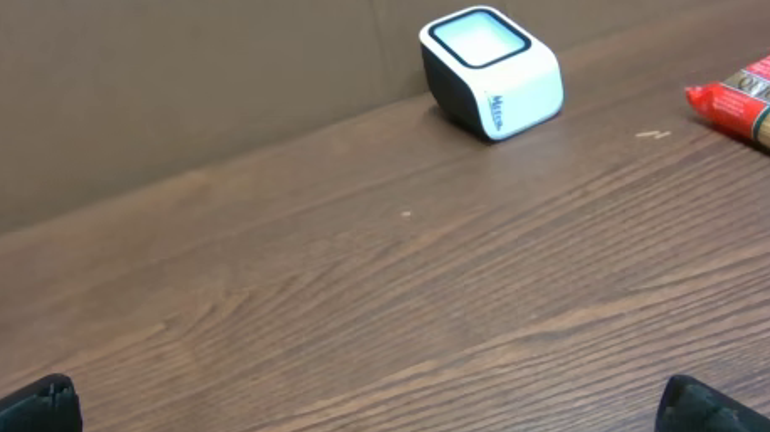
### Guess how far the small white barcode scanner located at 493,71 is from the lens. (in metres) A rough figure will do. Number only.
0.47

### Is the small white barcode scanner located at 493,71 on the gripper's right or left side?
right

